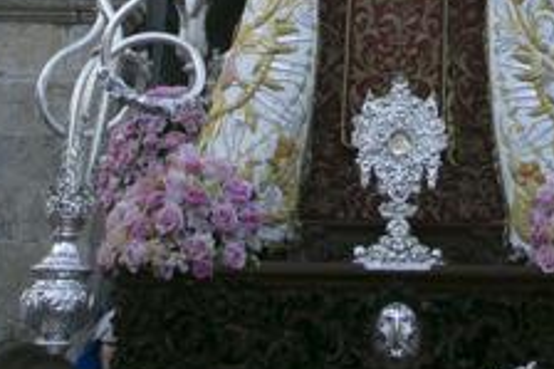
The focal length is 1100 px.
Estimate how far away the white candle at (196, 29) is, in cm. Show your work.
Edge pixels: (204, 0), (204, 57)
Actual span ≈ 20.9 cm
Span in pixels = 57 − 0 = 57 px
Distance = focal length × actual span ÷ span in pixels = 1100 × 20.9 ÷ 57 = 403.3 cm
